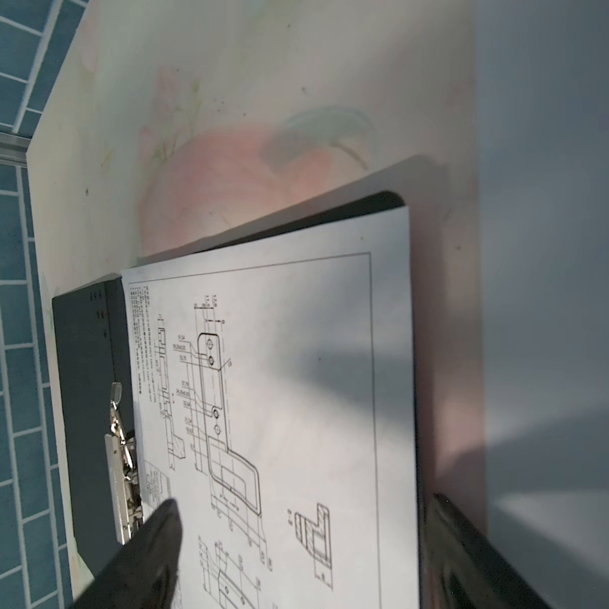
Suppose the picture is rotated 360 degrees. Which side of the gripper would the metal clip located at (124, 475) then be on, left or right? Left.
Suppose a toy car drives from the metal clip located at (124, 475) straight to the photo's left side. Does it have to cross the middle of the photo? No.
